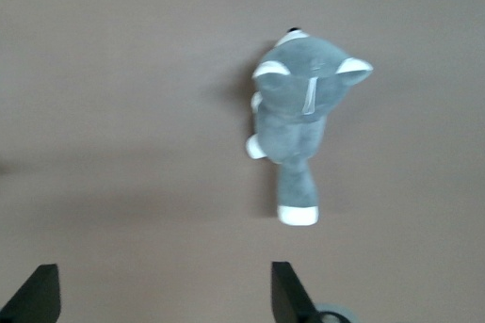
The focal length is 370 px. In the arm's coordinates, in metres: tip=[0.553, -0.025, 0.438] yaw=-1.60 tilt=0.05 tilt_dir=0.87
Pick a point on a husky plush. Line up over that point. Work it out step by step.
Husky plush: at (305, 75)
Going straight down, the gripper lands at: (190, 149)
Offset right in the picture ≈ 0.144 m
Offset up in the picture ≈ 0.106 m
Picture right, in the arm's axes = (cos(yaw), sin(yaw)) = (cos(-1.60), sin(-1.60)) = (-0.029, -1.000)
Picture up, in the arm's axes = (-sin(yaw), cos(yaw)) = (1.000, -0.029)
Move = offset right · picture right + offset up · picture up = 0.144 · (-0.029, -1.000) + 0.106 · (1.000, -0.029) = (0.102, -0.147) m
Target = tip + move = (0.553, -0.025) + (0.102, -0.147) = (0.655, -0.172) m
Length of the move = √(0.102² + (-0.147)²) = 0.179 m
Already lined up (within 0.02 m)? 0.179 ≥ 0.02, so no
